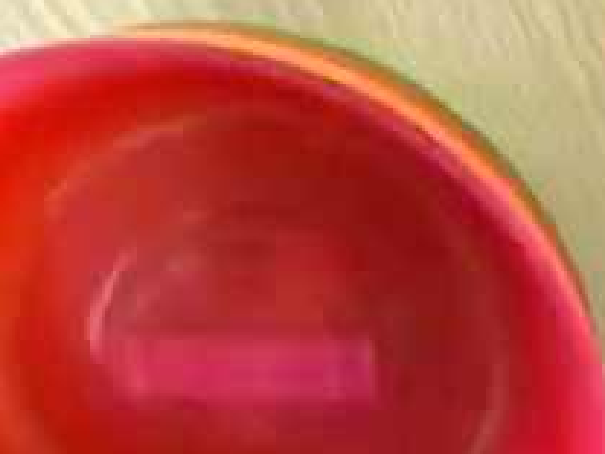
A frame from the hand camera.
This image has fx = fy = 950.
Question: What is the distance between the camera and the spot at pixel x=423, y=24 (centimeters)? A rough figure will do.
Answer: 18

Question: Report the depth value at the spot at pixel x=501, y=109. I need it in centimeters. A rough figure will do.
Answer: 18

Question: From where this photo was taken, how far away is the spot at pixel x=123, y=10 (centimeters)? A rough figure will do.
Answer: 19

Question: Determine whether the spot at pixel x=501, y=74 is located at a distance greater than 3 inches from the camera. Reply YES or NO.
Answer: YES

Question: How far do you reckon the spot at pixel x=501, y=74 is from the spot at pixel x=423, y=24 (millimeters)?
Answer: 17

